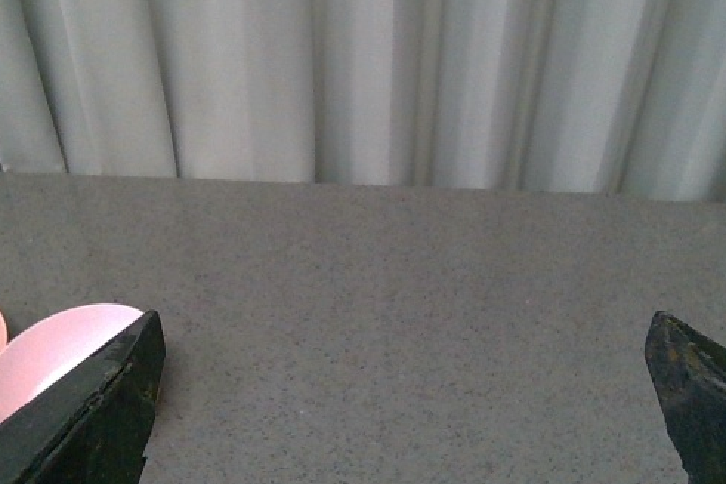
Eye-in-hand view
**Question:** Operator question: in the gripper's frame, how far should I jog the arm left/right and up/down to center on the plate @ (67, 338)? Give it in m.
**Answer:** left by 0.228 metres and down by 0.259 metres

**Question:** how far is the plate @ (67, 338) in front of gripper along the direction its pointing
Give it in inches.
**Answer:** 10.4 inches

